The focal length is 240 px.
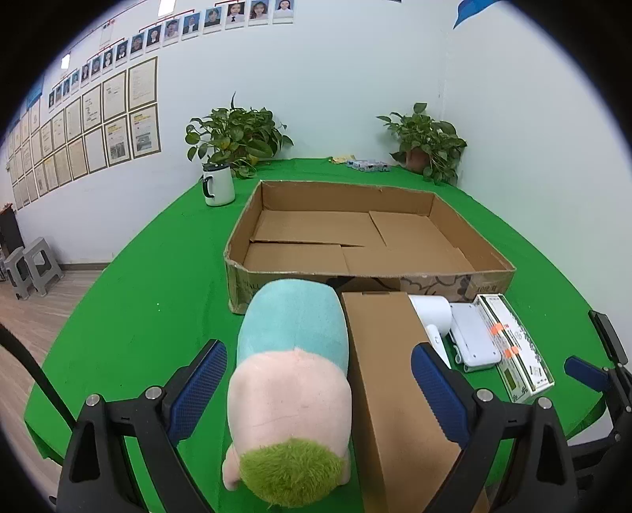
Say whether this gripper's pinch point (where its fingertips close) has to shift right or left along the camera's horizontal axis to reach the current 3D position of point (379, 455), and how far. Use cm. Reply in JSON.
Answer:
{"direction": "right", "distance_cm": 3.9}

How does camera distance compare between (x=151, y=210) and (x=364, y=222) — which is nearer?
(x=364, y=222)

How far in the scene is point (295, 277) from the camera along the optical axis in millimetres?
251

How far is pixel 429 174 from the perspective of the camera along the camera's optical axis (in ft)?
3.10

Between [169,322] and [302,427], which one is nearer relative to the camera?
[302,427]

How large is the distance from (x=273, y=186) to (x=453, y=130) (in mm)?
974

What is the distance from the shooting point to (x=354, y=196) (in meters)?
0.54

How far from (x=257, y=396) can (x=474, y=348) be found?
0.25 metres

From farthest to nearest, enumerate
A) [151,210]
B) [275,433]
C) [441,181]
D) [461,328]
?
[151,210] → [441,181] → [461,328] → [275,433]

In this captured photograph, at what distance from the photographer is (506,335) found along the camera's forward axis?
235 mm

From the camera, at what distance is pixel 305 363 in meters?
0.14

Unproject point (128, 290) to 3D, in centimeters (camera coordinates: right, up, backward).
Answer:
(-31.6, -2.9, -31.1)

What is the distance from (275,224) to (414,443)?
452mm

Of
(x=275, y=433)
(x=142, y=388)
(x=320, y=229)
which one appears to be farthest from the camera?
(x=320, y=229)

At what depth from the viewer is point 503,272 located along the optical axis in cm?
27.4

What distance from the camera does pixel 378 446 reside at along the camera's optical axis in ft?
0.41

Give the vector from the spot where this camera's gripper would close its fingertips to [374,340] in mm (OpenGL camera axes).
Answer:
(48, -23, -68)

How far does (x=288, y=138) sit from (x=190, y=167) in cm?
59.2

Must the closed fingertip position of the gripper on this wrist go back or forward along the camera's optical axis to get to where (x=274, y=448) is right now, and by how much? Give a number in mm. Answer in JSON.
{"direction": "back", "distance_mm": 35}

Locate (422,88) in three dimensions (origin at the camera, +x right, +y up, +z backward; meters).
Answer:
(0.562, 0.999, -0.929)

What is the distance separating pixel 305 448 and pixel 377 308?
6.16 inches

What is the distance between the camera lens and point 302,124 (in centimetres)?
107.2

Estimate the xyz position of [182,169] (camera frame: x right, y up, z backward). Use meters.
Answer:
(-0.801, 0.611, -1.166)

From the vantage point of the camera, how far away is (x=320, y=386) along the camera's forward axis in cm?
12.9

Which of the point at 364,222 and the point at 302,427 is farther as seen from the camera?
the point at 364,222

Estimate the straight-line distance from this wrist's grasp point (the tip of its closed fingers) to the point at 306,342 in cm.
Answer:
2.6

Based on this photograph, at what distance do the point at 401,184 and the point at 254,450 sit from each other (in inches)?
37.46
